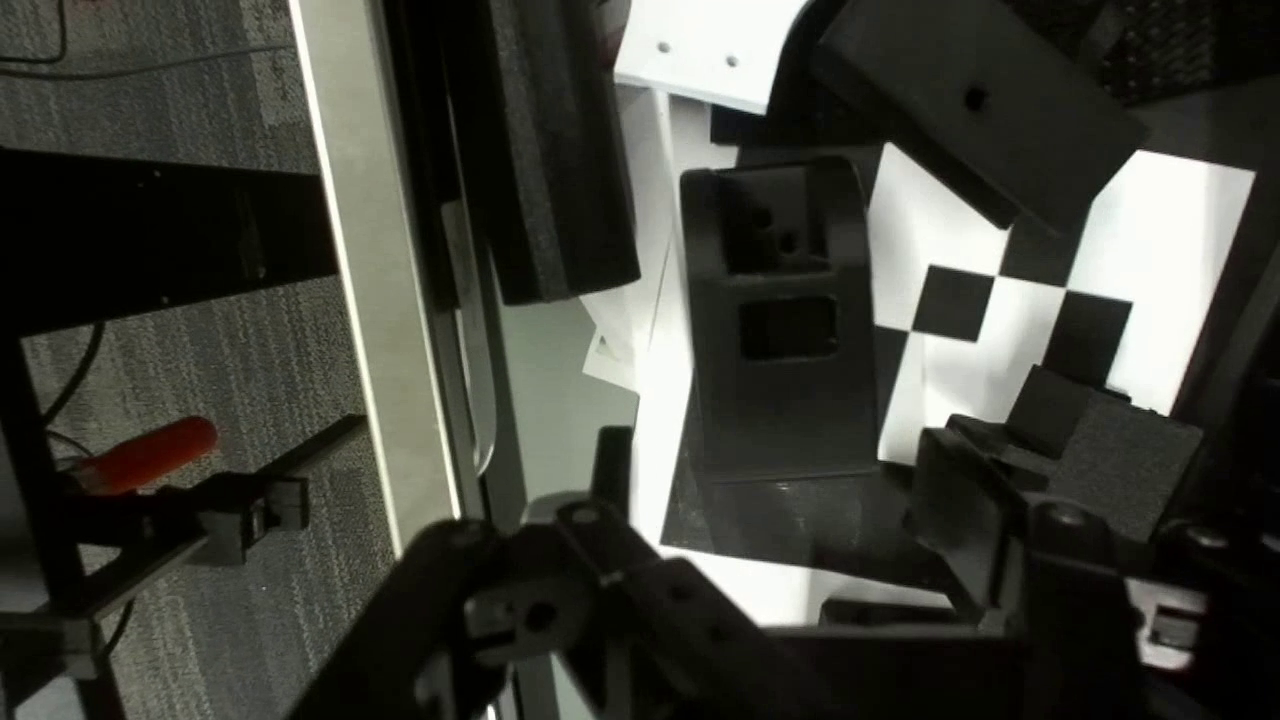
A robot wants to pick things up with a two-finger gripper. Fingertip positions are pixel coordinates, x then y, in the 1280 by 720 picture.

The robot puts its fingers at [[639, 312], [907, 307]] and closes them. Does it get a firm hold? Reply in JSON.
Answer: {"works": true}

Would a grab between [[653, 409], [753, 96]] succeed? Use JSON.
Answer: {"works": false, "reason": "slips"}

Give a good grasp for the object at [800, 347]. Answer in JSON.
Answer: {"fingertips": [[651, 321], [891, 301]]}

